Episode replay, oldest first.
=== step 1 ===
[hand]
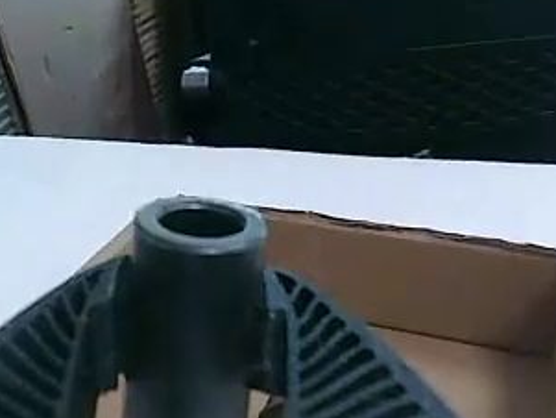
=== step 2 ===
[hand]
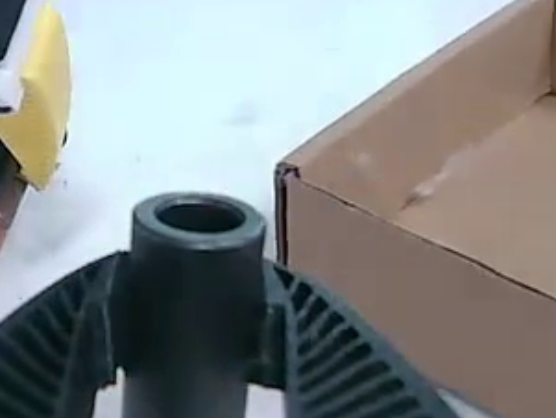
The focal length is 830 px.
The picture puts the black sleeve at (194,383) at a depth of 12.1 centimetres.
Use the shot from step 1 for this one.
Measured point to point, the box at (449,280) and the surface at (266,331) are 17.8 centimetres apart.
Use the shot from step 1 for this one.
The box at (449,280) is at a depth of 28.8 centimetres.
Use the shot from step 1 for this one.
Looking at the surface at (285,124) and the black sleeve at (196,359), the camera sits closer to the black sleeve at (196,359).
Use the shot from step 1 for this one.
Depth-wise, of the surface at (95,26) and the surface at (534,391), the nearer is the surface at (534,391).
